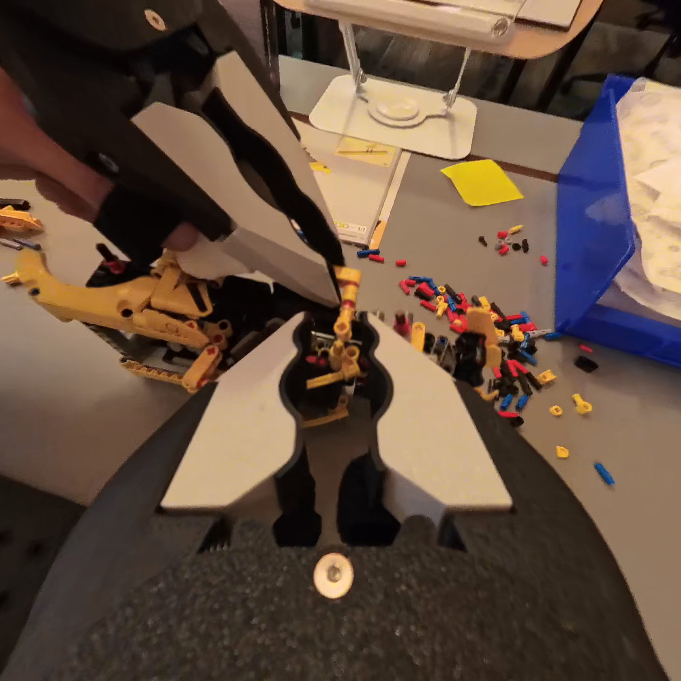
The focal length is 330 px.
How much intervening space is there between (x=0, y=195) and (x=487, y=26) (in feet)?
1.70

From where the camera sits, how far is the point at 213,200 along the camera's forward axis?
112mm

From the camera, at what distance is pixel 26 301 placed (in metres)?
0.29

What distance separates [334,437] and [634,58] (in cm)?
337.2

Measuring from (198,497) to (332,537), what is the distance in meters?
0.18

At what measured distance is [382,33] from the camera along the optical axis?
2270 mm

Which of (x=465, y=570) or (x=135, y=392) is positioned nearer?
(x=465, y=570)

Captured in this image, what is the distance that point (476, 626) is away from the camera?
0.04 metres

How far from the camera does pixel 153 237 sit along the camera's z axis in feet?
0.41

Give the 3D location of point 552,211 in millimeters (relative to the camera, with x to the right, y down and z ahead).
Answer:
(255, -155, 398)

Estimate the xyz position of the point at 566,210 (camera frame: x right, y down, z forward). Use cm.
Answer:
(24.8, -14.3, 36.4)

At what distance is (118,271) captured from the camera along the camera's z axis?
16.6 cm

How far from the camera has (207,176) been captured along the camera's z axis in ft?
0.37

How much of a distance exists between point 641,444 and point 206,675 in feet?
1.10

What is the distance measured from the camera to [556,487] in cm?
6.5

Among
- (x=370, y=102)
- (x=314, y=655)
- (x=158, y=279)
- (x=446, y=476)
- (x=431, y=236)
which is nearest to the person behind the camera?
(x=314, y=655)

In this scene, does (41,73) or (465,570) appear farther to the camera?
(41,73)

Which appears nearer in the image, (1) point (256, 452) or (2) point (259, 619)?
(2) point (259, 619)

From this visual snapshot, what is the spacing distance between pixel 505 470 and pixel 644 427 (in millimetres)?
290

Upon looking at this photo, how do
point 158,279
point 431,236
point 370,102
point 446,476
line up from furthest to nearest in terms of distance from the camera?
point 370,102, point 431,236, point 158,279, point 446,476

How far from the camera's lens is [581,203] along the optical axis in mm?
330

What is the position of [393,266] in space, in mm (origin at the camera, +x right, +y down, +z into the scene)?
(54, -75, 337)
